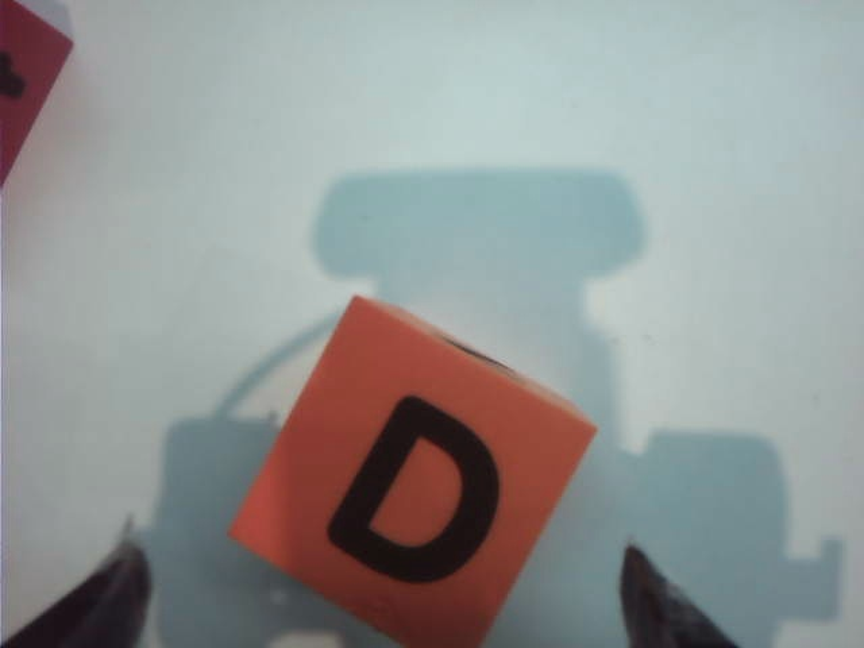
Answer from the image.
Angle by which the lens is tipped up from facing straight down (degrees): 6
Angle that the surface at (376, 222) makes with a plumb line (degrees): 90
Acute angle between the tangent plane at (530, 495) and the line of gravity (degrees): 89
